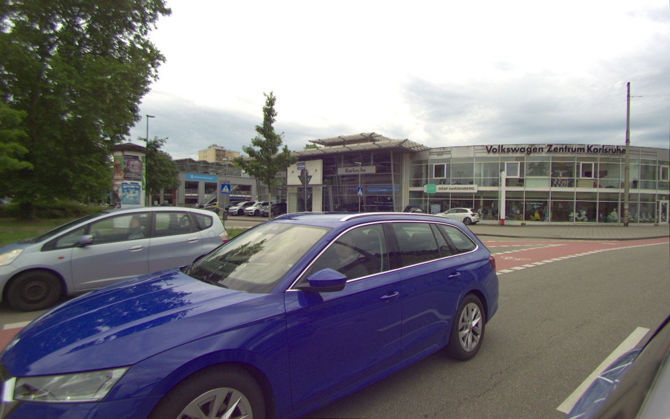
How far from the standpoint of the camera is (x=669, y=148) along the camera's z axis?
32.8 m

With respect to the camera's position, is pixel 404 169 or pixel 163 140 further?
pixel 404 169

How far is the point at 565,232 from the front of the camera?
24063 millimetres

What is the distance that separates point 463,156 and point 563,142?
843cm

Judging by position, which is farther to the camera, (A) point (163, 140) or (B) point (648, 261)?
(A) point (163, 140)

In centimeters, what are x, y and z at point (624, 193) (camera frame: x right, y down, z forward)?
(2688, -106, 3173)

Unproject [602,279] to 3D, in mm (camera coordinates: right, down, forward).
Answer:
(5970, 1562, 7603)

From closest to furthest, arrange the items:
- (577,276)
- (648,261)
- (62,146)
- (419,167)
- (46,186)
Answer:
1. (577,276)
2. (648,261)
3. (46,186)
4. (62,146)
5. (419,167)

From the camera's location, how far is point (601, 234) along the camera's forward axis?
2231 cm

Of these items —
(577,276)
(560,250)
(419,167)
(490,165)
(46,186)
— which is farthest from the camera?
(419,167)

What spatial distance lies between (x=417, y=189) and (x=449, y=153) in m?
4.66

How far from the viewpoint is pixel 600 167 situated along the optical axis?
31513 mm

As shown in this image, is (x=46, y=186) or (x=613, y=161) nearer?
(x=46, y=186)

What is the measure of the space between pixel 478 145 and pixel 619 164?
1365cm

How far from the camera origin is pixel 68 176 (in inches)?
864

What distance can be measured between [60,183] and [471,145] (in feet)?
109

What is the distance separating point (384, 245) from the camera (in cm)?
427

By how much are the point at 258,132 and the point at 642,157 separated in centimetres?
3587

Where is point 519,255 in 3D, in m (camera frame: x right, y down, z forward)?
(6.33, 1.60, 11.64)

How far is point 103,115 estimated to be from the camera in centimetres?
1968

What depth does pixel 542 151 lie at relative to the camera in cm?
3166

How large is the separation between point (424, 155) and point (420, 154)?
0.53 meters

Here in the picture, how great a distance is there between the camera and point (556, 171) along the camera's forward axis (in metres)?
32.2
